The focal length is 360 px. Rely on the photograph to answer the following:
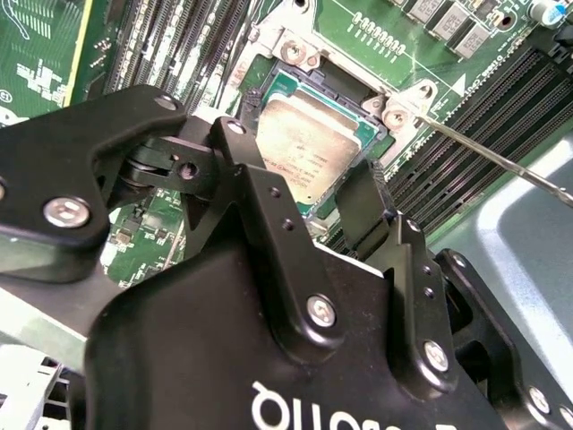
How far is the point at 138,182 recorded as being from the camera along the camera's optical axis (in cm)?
10.4

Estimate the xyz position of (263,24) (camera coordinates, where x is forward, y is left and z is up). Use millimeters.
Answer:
(119, 7, 63)

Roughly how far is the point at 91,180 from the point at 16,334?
30 mm

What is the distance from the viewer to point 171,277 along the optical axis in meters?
0.07

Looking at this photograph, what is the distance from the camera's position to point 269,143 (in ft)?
0.46

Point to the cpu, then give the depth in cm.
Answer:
[313, 134], 13.8 cm

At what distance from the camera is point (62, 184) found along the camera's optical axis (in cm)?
6.6

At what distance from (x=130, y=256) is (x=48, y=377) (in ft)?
0.34

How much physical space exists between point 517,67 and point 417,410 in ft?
0.39

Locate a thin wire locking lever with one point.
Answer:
[501,161]

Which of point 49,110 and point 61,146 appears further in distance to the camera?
point 49,110

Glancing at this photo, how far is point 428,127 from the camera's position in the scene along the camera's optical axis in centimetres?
14.2

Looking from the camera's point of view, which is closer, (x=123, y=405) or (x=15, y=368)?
(x=123, y=405)

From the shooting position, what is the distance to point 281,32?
12.0cm

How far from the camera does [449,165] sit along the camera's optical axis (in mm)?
152

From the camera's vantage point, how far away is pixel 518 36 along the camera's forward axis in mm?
120

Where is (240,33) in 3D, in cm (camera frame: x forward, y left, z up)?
(12.1, 1.5, 6.2)

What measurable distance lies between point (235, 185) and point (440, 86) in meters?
0.09

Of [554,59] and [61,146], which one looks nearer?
[61,146]
